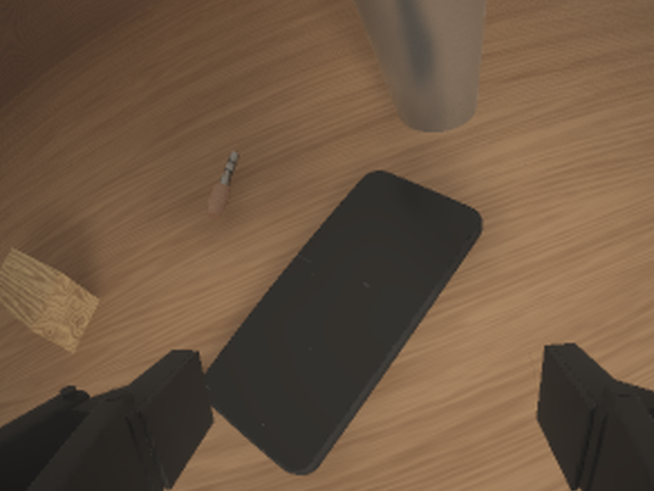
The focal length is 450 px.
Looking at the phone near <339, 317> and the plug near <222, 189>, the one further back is the plug.
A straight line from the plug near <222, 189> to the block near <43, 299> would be 13 cm long.
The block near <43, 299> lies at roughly 23 cm from the camera.
